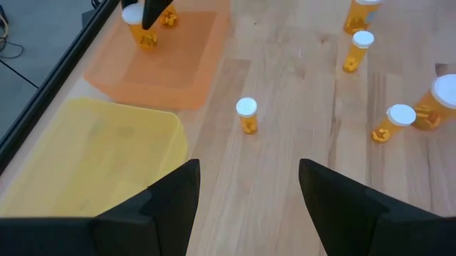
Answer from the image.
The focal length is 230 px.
If someone looks at this photo as it is, which side, left or right, should they search for the yellow bin located at 111,146?
Answer: Left
Suppose you stand behind the camera facing the same way. Which shoulder, left or right, is the yellow bin located at 111,146 farther from?
Answer: Right
